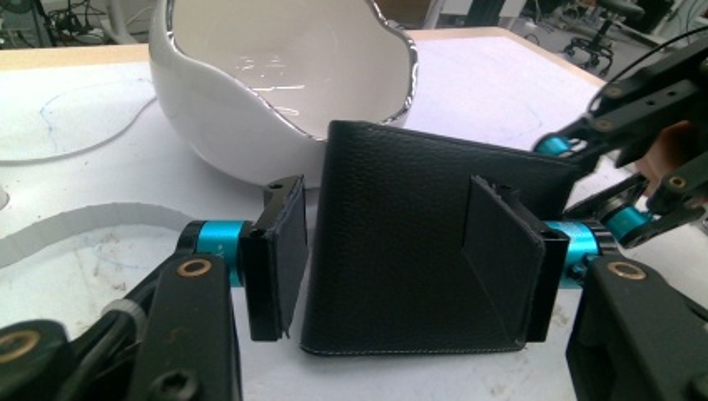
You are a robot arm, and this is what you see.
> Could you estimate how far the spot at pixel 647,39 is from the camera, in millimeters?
3683 mm
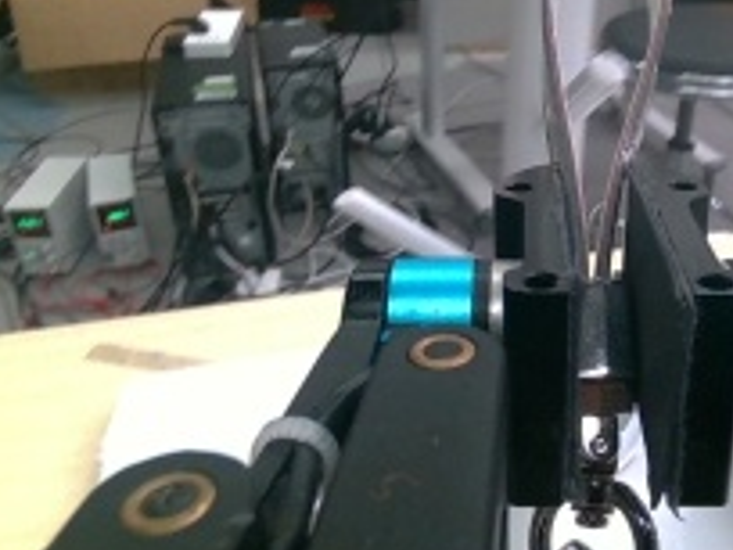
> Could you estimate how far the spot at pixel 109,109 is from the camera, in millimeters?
2286 mm
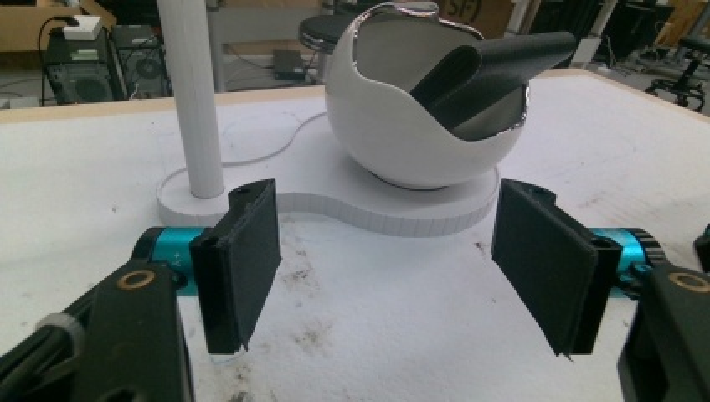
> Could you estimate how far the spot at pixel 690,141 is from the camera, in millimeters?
431 mm
